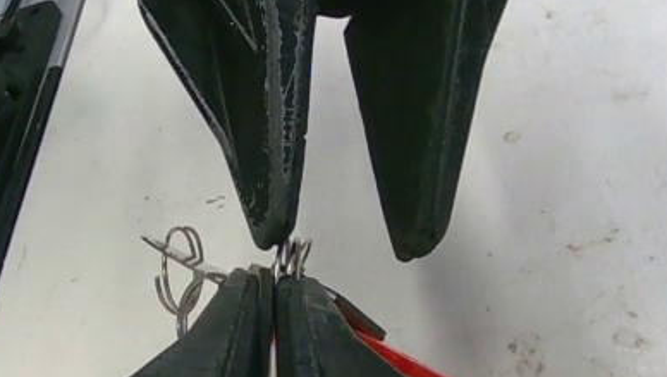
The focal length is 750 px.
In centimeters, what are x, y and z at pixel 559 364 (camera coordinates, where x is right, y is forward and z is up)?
(7.3, 24.4, -5.7)

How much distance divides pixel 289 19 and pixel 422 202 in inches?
1.78

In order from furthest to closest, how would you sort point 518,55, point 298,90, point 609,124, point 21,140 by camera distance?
point 21,140 → point 518,55 → point 609,124 → point 298,90

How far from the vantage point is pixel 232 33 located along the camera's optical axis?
6.43 inches

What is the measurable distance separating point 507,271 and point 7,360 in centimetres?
20.7

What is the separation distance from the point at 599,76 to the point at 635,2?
0.161 feet

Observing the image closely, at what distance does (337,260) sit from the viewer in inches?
11.60

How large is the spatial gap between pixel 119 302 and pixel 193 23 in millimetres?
172

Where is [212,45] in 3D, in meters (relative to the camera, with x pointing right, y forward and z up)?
(-0.028, 0.171, 0.033)

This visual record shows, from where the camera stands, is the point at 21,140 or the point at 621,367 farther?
the point at 21,140

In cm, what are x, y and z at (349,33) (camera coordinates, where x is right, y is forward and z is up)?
(0.4, 19.4, 4.0)

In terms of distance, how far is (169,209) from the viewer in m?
0.34

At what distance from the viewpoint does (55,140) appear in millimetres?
396

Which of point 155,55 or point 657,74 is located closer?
point 657,74

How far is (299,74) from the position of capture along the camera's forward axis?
0.457 feet

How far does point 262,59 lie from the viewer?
151 millimetres

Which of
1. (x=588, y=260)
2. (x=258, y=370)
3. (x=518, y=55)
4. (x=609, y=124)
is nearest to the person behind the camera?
(x=258, y=370)

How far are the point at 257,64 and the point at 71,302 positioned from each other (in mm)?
205

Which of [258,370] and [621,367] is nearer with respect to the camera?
[258,370]

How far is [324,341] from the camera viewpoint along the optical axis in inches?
4.07

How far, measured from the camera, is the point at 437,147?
0.15 meters

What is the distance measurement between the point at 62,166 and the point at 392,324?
0.673 ft

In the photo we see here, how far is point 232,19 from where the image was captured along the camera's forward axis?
16.2 centimetres
